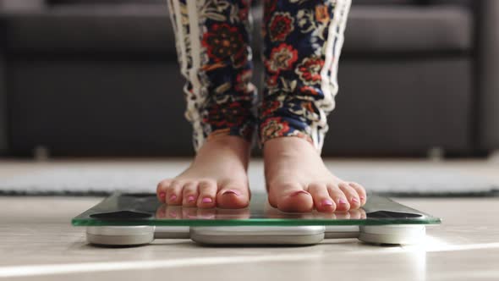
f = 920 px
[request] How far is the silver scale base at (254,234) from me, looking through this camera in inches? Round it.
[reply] The silver scale base at (254,234) sits about 30 in away.
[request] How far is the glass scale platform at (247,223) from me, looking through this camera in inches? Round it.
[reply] The glass scale platform at (247,223) sits about 29 in away.
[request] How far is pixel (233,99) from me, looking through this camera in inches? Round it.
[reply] Pixel (233,99) sits about 39 in away.
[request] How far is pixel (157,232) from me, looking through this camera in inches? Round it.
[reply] Pixel (157,232) sits about 31 in away.
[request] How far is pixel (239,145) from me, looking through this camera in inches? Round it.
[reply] Pixel (239,145) sits about 38 in away.
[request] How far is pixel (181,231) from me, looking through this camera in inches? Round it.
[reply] Pixel (181,231) sits about 31 in away.
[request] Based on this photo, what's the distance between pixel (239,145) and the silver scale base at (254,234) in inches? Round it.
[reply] Estimated: 9 in.
